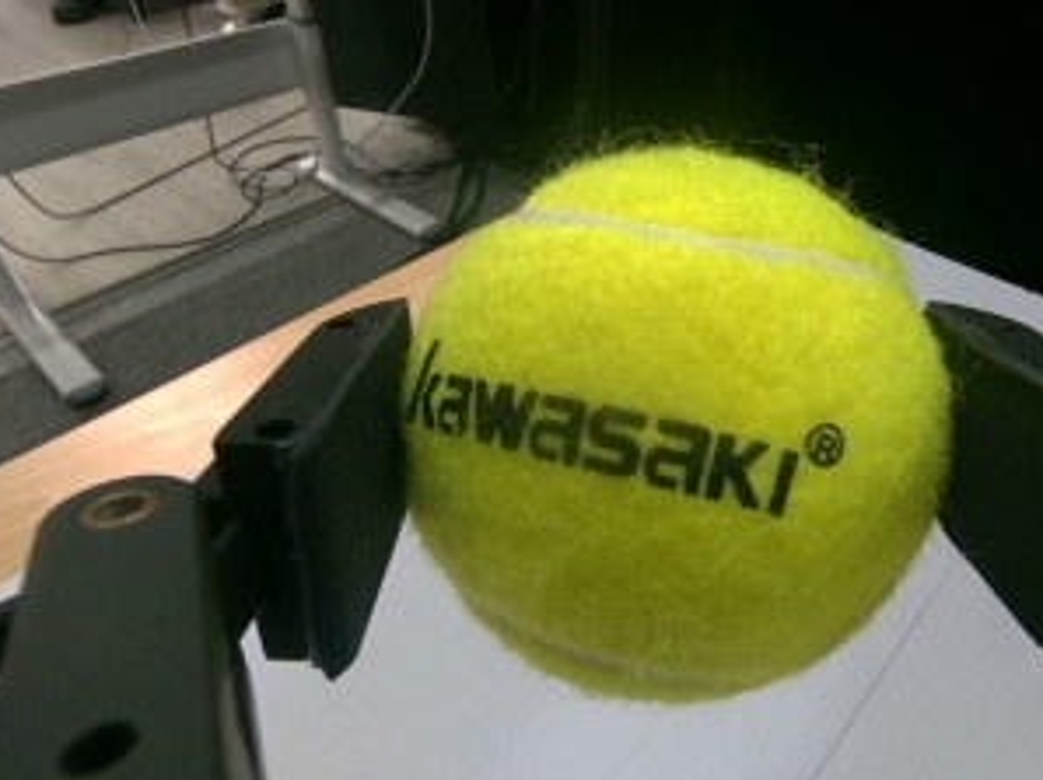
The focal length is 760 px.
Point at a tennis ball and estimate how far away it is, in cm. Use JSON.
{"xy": [680, 393], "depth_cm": 8.3}
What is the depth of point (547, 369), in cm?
8.6
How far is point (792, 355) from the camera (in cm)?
8.4
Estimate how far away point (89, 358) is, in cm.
145.9
